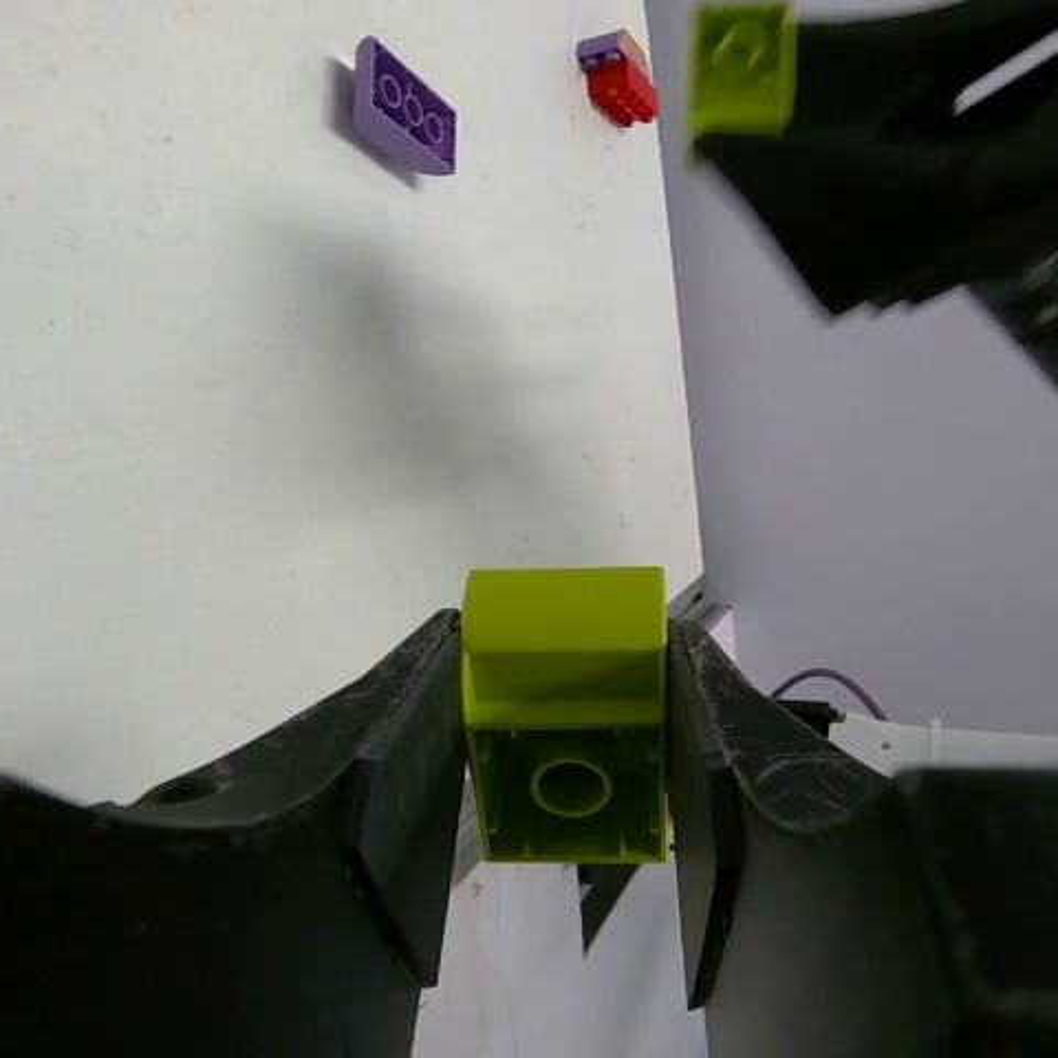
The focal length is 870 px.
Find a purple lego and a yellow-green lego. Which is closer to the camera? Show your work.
Purple lego: at (404, 120), depth: about 38.0 cm
Yellow-green lego: at (560, 644), depth: about 13.0 cm
Comparison: 13.0 < 38.0
Closer: yellow-green lego
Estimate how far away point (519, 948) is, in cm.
48.5
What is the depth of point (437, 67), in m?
0.441
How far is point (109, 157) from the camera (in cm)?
27.1
